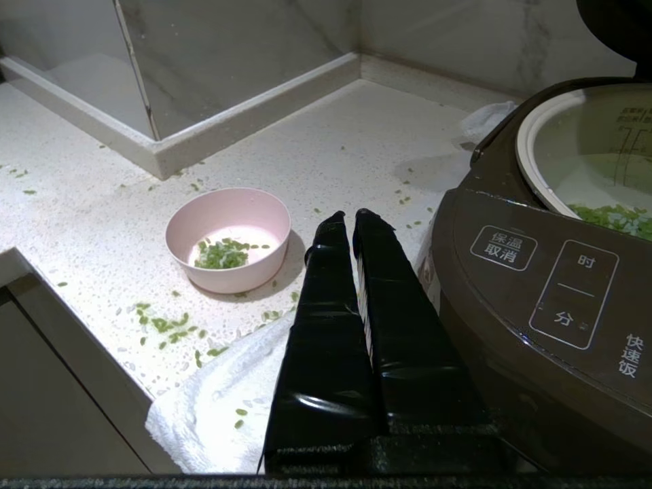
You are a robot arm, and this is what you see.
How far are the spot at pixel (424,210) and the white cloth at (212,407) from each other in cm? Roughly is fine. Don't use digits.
Thirty centimetres
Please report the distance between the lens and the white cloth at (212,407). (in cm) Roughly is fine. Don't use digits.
Thirty-two centimetres
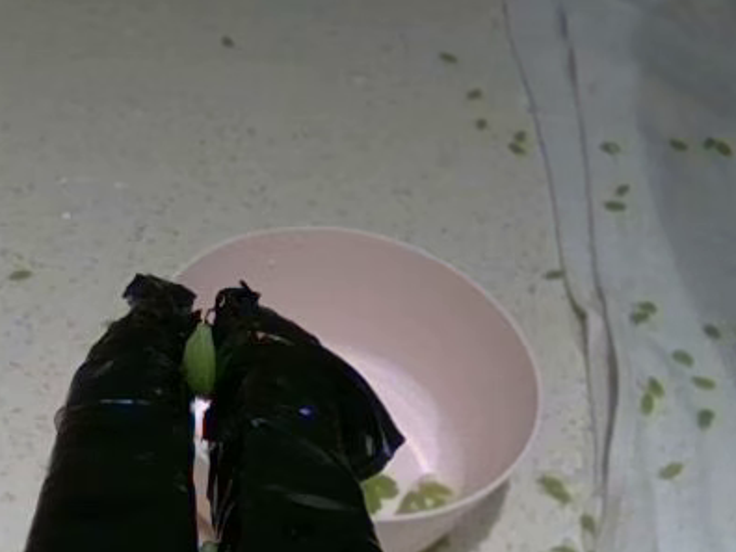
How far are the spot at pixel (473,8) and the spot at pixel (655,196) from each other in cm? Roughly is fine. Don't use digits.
Fifteen centimetres
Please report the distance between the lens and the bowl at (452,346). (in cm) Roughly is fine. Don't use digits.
Forty-one centimetres
